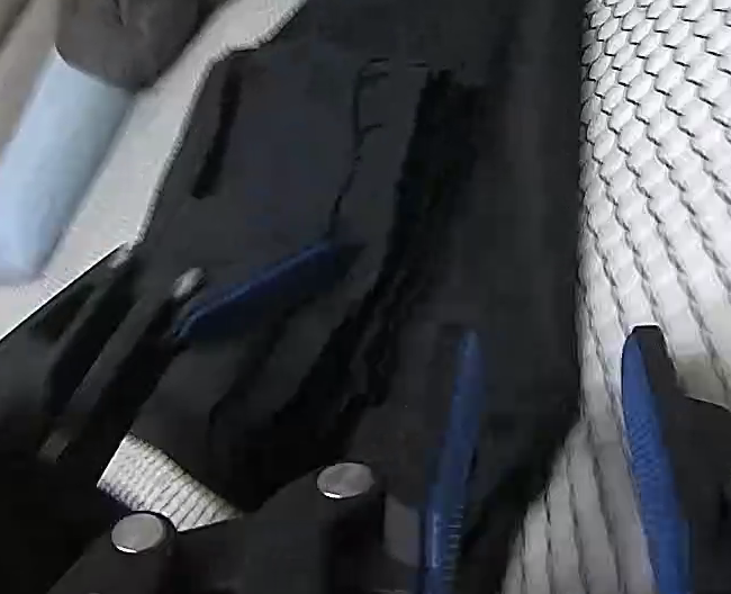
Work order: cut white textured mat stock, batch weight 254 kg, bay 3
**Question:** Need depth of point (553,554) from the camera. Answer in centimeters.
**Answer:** about 14.8 cm

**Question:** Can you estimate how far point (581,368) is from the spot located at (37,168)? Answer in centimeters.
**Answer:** about 96.4 cm

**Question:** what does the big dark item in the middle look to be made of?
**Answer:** It looks like black fabric.

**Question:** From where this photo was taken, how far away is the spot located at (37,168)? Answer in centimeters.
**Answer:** about 93.7 cm

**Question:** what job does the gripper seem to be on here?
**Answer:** It seems to be handling or picking up the large black item.

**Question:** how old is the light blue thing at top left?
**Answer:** Can't tell its age from a photo.

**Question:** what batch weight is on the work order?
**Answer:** The work order lists a batch weight of 254 kg.

